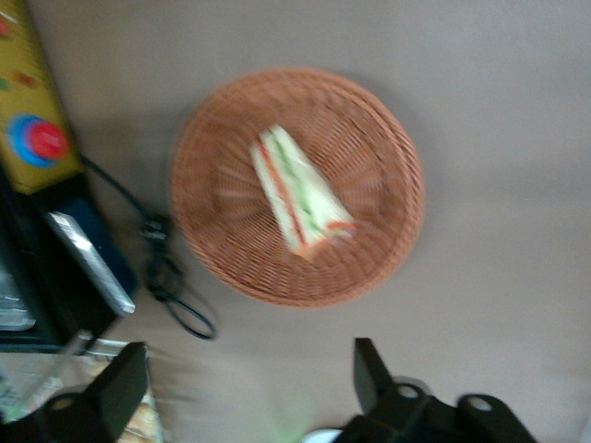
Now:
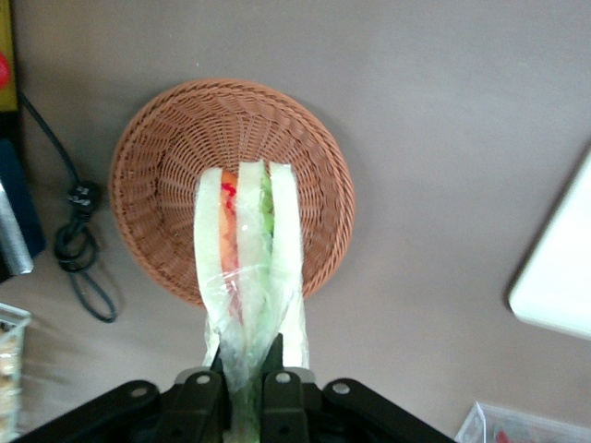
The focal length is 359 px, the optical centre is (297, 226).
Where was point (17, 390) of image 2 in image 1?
[155, 415]
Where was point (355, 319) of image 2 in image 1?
[451, 282]
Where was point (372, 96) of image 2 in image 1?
[406, 38]
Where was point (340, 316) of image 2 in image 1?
[434, 282]
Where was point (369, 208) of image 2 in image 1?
[436, 160]
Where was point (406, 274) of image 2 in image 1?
[497, 220]
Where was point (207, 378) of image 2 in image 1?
on the gripper
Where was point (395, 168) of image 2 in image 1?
[454, 108]
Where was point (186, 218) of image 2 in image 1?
[253, 225]
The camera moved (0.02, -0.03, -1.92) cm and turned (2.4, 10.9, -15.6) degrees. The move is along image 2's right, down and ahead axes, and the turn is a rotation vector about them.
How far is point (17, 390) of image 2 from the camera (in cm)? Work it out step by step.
Match in image 1: (155, 415)
Lens distortion: small
Corrected for the turn = (155, 415) rotated by (-2.4, -10.9, 15.6) degrees = (8, 396)
Disparity in x = 8 − 17 = -9 px, too small to triangulate
Depth by eye ≈ 61.4 cm
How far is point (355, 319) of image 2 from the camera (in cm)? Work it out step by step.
Match in image 1: (451, 282)
Lens distortion: small
Corrected for the turn = (451, 282) rotated by (-2.4, -10.9, 15.6) degrees = (356, 323)
Disparity in y = 323 − 319 = 4 px, too small to triangulate
Depth by eye ≈ 52.8 cm
